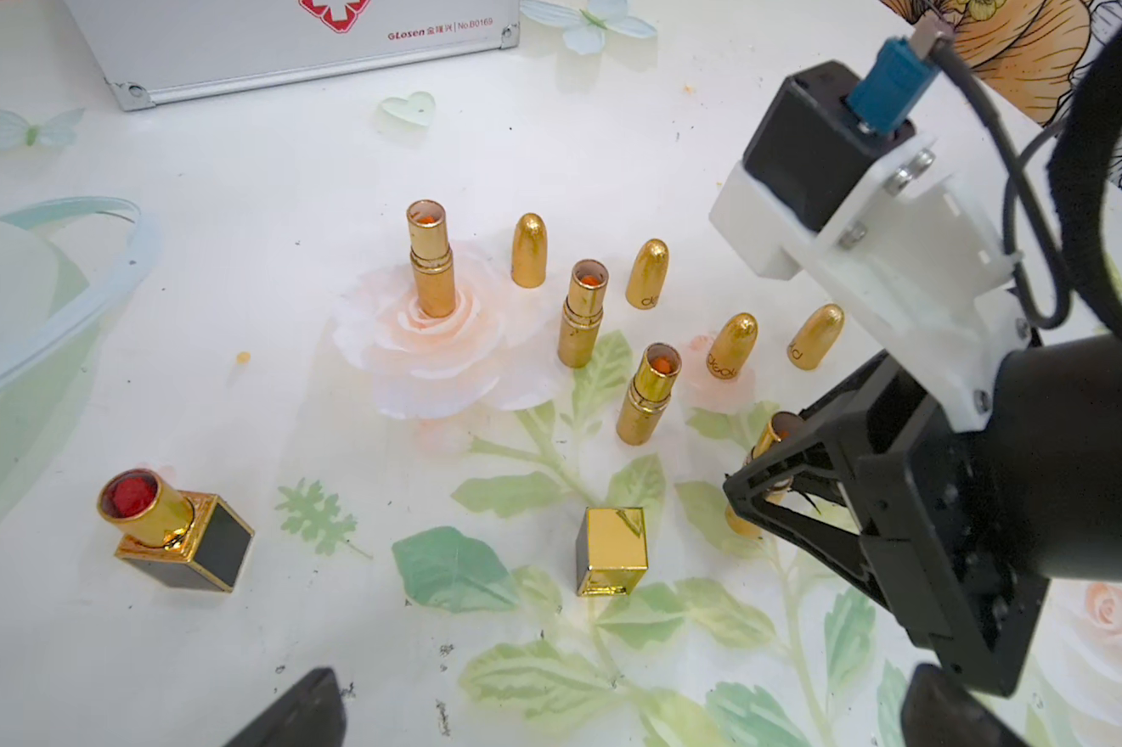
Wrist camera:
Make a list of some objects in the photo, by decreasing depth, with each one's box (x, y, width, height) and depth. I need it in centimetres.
1. gold bullet-shaped cap: [626, 239, 42, 70]; 32.0 cm
2. gold bullet-shaped cap: [787, 303, 58, 68]; 31.7 cm
3. gold bullet-shaped cap: [511, 213, 37, 76]; 30.7 cm
4. gold bullet-shaped cap: [706, 312, 52, 68]; 29.9 cm
5. gold bullet-shaped cap: [407, 199, 43, 65]; 26.4 cm
6. gold square lipstick cap: [576, 508, 73, 89]; 21.8 cm
7. gold square lipstick cap: [97, 469, 157, 124]; 19.0 cm
8. gold bullet-shaped cap: [97, 469, 98, 79]; 17.4 cm

